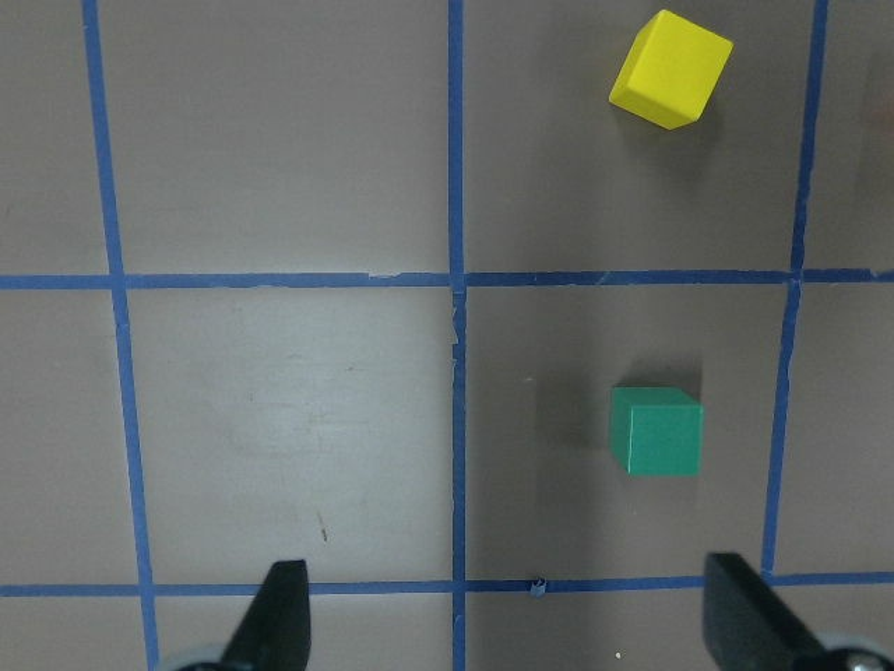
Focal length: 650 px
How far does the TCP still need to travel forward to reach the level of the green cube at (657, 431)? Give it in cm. 26.8 cm.
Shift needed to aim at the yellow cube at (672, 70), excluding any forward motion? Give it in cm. Right by 11.8 cm / up by 19.0 cm.
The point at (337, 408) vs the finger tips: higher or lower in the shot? Higher.
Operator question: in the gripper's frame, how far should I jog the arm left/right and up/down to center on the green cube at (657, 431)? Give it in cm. Right by 12.2 cm / down by 3.4 cm.
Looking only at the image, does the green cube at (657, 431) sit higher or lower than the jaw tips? Higher.
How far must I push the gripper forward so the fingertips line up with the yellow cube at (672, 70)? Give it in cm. 25.0 cm.
